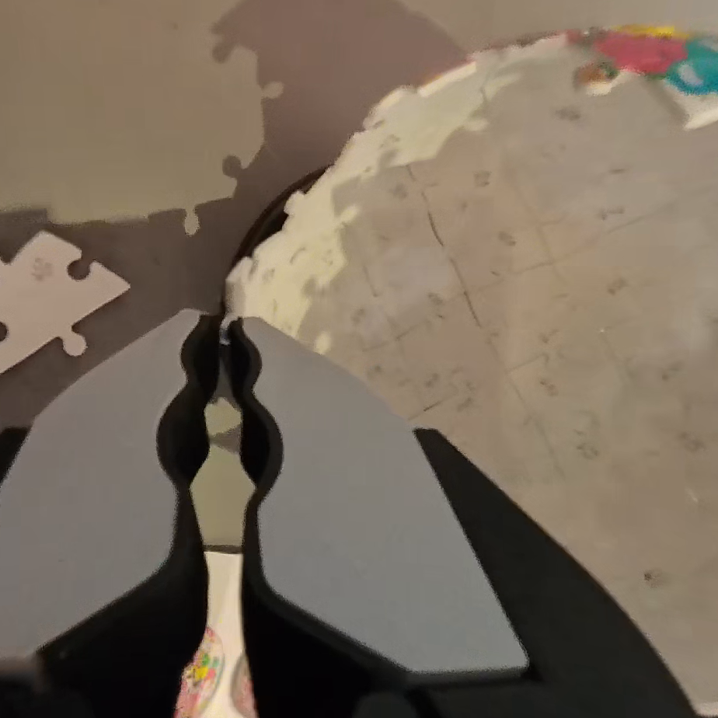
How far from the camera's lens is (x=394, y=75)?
186mm

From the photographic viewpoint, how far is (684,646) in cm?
13.4

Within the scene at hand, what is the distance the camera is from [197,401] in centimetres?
10.1

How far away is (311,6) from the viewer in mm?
167

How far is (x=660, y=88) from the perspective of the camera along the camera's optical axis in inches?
4.37

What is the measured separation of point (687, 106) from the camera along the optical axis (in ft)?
0.37

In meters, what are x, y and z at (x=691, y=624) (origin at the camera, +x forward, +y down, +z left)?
(0.137, 0.052, -0.060)

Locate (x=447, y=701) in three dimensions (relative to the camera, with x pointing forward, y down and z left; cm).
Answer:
(6.3, 3.3, -0.7)

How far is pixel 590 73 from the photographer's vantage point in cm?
11.6

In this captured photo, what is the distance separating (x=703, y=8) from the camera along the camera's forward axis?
0.801 ft

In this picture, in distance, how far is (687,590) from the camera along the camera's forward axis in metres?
0.14
